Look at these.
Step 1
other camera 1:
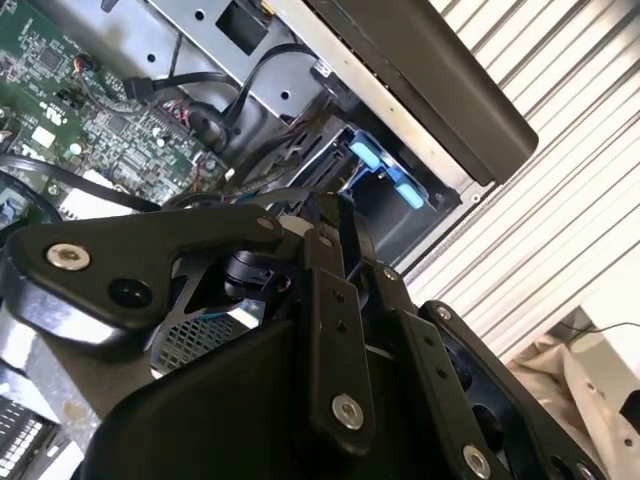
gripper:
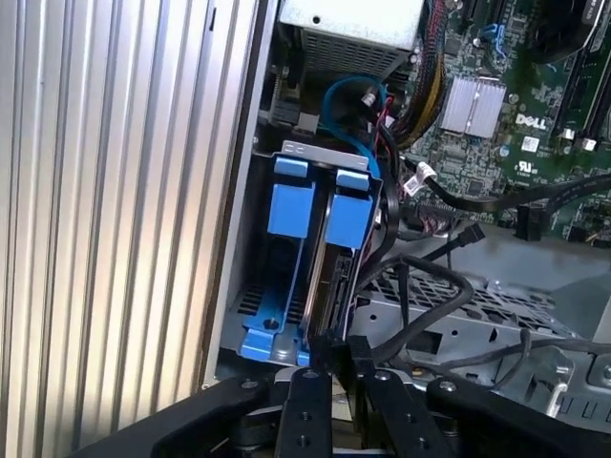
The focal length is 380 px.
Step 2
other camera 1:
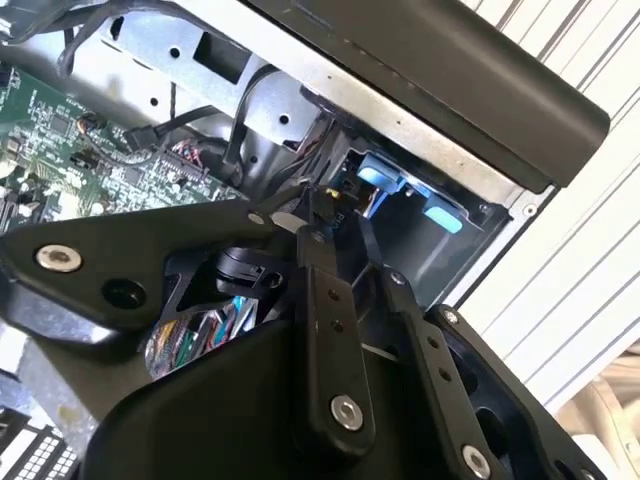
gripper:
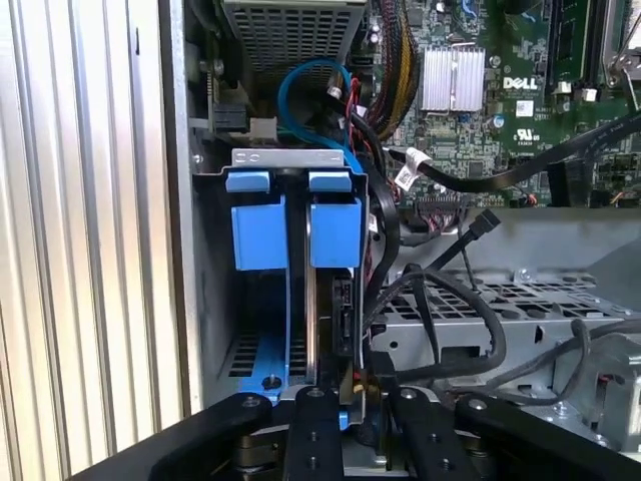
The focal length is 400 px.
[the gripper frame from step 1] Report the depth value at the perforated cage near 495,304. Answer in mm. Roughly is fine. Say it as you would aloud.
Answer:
Three hundred seventeen millimetres
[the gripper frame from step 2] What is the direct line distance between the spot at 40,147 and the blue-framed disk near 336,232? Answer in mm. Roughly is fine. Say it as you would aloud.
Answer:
Two hundred sixty-one millimetres
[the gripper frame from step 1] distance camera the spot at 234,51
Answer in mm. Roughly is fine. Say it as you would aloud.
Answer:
Three hundred twenty-six millimetres
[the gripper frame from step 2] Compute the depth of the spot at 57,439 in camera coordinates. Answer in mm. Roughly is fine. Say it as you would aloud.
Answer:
Three hundred twenty-six millimetres
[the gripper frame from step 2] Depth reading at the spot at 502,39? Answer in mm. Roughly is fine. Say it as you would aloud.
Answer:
Two hundred eighty-four millimetres
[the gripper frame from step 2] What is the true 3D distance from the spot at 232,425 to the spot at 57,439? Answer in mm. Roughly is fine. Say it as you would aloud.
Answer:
Three hundred twenty-one millimetres
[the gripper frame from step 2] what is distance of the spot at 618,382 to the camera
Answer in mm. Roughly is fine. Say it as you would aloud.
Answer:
One hundred eighty-nine millimetres
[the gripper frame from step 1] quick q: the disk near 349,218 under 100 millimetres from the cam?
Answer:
No
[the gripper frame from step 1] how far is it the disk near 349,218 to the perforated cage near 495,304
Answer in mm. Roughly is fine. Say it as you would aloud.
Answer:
One hundred ninety-five millimetres
